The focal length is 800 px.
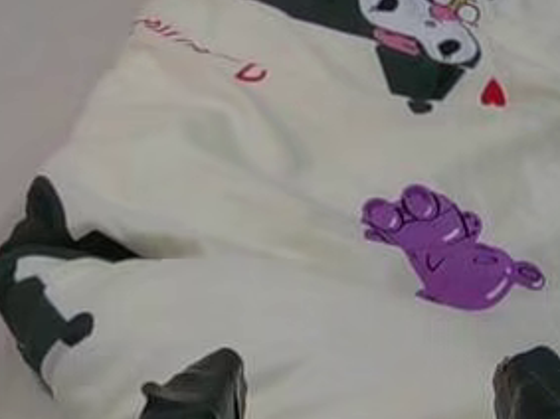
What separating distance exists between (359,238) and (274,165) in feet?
0.256

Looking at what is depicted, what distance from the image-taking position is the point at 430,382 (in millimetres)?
334

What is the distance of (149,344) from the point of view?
0.354 meters

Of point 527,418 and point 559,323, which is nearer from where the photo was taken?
point 527,418

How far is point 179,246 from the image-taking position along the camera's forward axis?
447 millimetres

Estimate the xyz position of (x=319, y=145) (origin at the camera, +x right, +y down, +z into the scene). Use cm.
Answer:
(2.6, -4.1, 53.8)

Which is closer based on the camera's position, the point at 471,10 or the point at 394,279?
the point at 394,279

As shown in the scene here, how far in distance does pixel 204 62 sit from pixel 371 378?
1.070 ft

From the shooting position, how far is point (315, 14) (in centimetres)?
66.2

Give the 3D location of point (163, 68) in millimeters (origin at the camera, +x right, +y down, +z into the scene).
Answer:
(-83, -99, 587)

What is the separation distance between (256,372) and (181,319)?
0.149ft

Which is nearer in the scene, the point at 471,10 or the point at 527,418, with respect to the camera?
the point at 527,418

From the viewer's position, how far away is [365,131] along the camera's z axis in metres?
0.557

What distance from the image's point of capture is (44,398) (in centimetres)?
42.7

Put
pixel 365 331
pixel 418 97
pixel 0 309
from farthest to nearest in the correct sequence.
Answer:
pixel 418 97, pixel 0 309, pixel 365 331

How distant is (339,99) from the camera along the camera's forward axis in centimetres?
57.9

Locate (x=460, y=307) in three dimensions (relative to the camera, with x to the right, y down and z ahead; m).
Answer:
(0.101, 0.055, 0.449)

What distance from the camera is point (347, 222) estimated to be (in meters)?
0.484

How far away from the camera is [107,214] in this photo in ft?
1.509

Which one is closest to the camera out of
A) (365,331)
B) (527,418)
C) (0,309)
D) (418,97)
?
(527,418)

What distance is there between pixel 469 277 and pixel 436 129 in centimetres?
14.1

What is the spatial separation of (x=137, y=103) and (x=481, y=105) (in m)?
0.250

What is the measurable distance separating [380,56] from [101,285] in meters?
0.331
